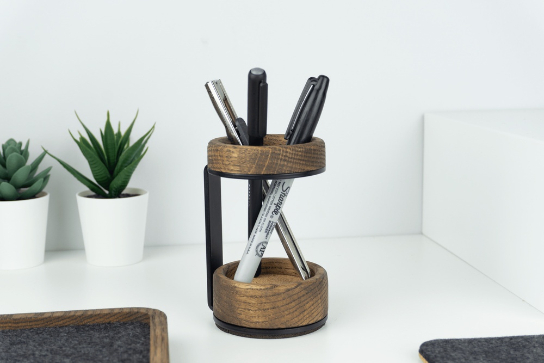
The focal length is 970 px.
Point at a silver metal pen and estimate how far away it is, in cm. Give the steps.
Location: (236, 138)
Endpoints: (211, 81), (306, 277)
Size in the image = √((306 - 211)² + (277 - 81)²) = 218 px
True size ≈ 13.5 cm
Depth = focal length × true size / size in the image = 970 × 13.5 / 218 = 60.1 cm
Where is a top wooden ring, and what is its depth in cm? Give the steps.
Location: (266, 158)
Endpoints: (208, 158), (324, 158)
Size in the image = 324 - 208 = 116 px
True size ≈ 6.9 cm
Depth = focal length × true size / size in the image = 970 × 6.9 / 116 = 57.7 cm
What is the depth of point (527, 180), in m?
0.67
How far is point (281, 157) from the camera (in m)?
0.57
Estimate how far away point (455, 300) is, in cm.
67.5
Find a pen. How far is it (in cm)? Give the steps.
Location: (282, 186)
Endpoints: (241, 281), (321, 75)
Size in the image = √((321 - 241)² + (281 - 75)²) = 221 px
True size ≈ 13.7 cm
Depth = focal length × true size / size in the image = 970 × 13.7 / 221 = 60.1 cm
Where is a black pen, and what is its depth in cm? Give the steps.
Location: (255, 136)
Endpoints: (257, 68), (257, 274)
Size in the image = 274 - 68 = 206 px
True size ≈ 12.3 cm
Depth = focal length × true size / size in the image = 970 × 12.3 / 206 = 57.9 cm
